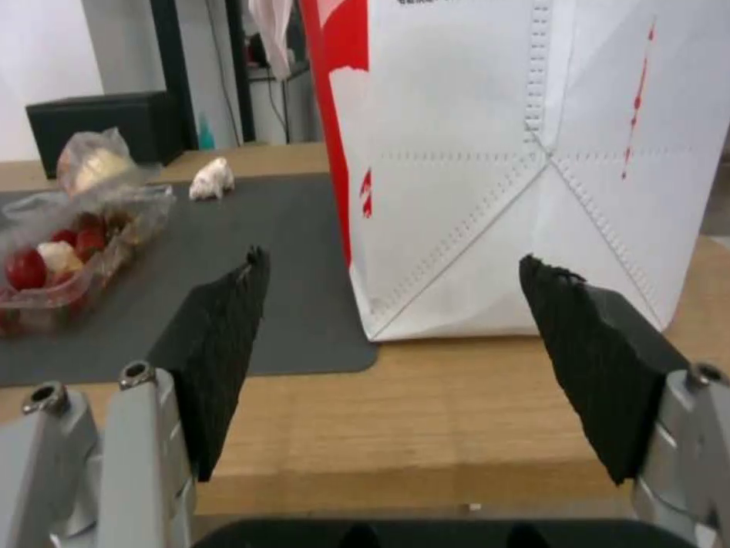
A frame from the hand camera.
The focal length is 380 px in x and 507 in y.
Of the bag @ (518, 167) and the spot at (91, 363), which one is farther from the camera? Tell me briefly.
The spot at (91, 363) is the farther one.

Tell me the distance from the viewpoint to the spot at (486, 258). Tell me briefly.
It's 22.9 centimeters away.

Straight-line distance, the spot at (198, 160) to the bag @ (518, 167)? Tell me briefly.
It's about 66.2 centimeters.

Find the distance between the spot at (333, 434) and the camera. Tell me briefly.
It's about 20.7 centimeters away.

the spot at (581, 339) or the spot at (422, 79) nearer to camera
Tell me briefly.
The spot at (581, 339), by the look of it.

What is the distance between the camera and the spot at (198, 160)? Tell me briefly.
That's 71.9 centimeters.

